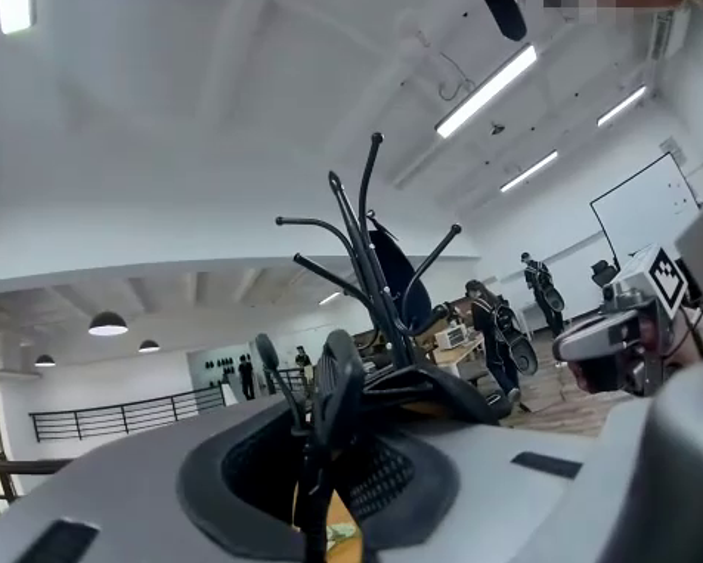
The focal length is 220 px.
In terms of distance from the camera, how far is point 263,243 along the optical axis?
65.85 inches

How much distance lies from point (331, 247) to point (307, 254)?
291 mm

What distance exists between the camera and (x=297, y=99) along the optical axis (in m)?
1.873

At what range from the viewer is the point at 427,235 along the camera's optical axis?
3481 millimetres

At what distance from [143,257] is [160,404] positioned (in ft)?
16.030

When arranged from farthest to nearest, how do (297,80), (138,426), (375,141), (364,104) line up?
1. (138,426)
2. (364,104)
3. (297,80)
4. (375,141)

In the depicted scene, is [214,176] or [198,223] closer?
[198,223]

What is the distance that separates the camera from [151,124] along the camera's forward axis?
132.5cm

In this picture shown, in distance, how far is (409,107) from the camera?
7.611 feet

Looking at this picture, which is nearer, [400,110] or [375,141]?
[375,141]

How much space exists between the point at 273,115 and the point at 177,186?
50.64 inches

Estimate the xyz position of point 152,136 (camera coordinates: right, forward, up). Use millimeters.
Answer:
(-1761, 1340, 1379)

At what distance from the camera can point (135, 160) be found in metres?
1.186

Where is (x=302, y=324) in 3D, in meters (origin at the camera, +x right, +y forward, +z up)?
(-1.401, 6.211, -1.240)

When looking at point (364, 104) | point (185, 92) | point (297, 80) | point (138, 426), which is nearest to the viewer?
point (185, 92)

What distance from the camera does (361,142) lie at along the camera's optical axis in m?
2.655

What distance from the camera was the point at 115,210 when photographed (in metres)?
1.008

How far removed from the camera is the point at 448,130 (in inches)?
73.41

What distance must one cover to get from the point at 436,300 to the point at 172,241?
5165 mm

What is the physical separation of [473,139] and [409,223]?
1.699m

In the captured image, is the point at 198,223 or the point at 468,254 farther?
the point at 468,254

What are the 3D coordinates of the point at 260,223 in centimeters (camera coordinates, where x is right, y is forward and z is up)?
(-74.7, 172.5, 49.0)

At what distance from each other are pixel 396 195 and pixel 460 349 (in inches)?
94.64
